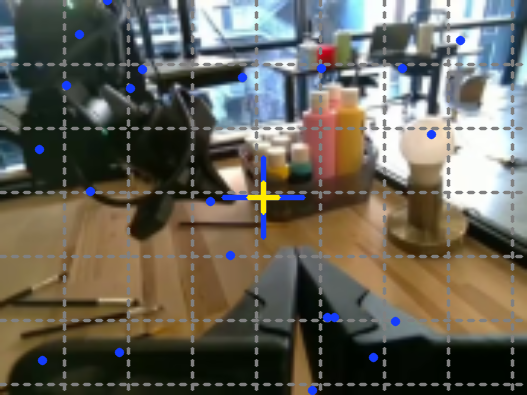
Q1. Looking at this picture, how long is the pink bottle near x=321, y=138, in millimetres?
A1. 125 millimeters.

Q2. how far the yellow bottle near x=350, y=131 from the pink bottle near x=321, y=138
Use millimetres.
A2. 47 millimeters.

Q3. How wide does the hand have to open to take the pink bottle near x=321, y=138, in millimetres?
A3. 46 millimeters.

